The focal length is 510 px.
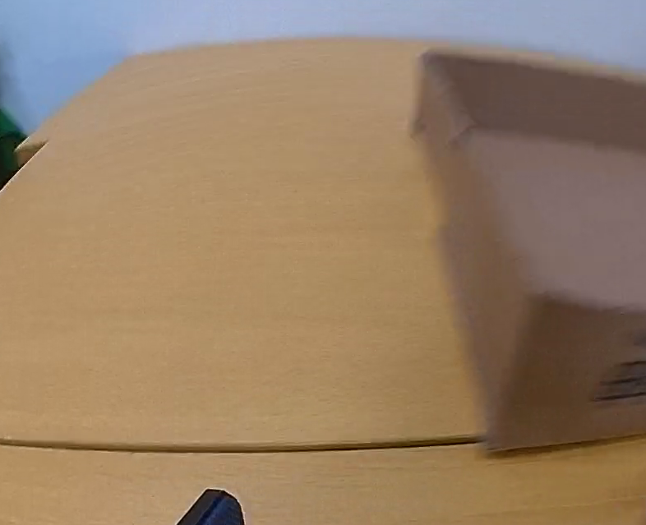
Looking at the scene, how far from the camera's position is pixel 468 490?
205 mm

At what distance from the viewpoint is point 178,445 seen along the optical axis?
234 millimetres

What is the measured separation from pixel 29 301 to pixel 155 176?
173 millimetres

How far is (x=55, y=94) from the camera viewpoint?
0.860 m

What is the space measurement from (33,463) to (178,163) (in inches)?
12.39

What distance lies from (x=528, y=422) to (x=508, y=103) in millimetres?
348

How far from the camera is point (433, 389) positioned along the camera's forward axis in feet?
0.823

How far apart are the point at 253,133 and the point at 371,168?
0.483ft

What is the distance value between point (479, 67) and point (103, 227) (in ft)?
1.142

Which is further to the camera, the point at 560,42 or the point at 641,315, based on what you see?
the point at 560,42

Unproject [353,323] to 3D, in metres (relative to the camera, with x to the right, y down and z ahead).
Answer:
(0.018, 0.035, 0.292)

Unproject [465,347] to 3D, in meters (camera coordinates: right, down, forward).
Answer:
(0.079, 0.047, 0.270)

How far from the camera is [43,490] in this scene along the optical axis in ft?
0.704

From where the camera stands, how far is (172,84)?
0.692 m

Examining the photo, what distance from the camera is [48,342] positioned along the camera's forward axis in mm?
296

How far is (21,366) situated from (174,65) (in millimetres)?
633

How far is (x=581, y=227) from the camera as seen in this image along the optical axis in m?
0.349

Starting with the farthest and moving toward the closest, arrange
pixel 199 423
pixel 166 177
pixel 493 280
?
pixel 166 177, pixel 199 423, pixel 493 280

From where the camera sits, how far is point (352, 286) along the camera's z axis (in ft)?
1.046

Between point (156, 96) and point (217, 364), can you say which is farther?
point (156, 96)

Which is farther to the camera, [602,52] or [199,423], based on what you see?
[602,52]

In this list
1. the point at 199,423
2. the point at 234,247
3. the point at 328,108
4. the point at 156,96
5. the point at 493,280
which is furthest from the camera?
the point at 156,96

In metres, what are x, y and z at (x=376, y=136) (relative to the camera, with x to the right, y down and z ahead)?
(0.049, -0.125, 0.495)
